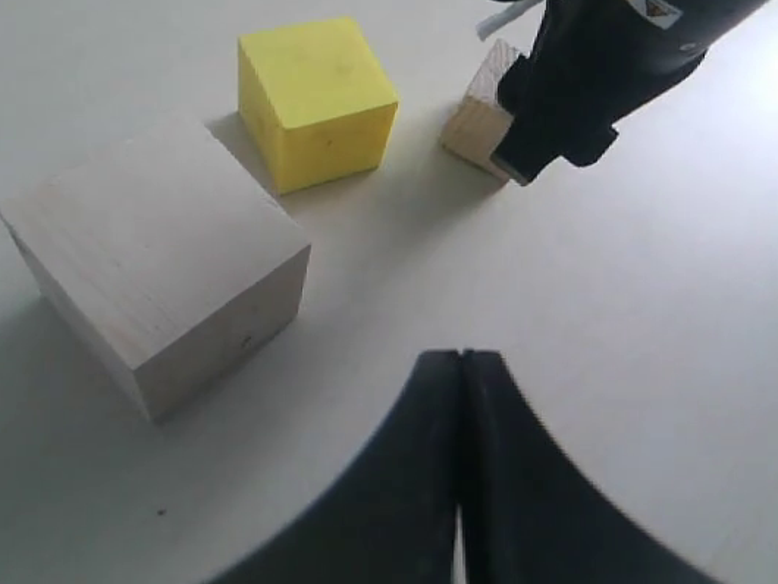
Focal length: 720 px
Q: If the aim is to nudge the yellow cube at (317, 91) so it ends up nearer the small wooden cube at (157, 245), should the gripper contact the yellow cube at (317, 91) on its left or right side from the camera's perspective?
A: Right.
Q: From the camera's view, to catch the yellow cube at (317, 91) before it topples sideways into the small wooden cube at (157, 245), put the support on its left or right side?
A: Left.
